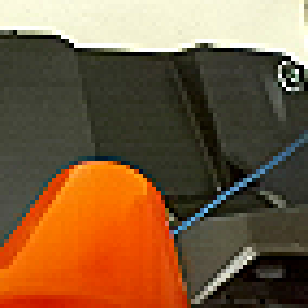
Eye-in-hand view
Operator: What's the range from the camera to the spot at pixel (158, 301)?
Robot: about 9.3 cm
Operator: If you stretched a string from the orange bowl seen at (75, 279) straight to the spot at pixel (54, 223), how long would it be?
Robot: about 3.0 cm
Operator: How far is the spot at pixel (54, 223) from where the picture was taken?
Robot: about 11.4 cm
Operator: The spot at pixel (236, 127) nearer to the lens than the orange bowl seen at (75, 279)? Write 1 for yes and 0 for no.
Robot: 0
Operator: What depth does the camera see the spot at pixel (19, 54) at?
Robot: about 47.7 cm
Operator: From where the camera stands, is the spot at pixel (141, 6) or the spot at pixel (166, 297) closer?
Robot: the spot at pixel (166, 297)
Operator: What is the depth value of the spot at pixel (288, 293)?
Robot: about 29.6 cm
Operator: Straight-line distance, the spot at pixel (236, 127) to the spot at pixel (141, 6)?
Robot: about 45.7 cm
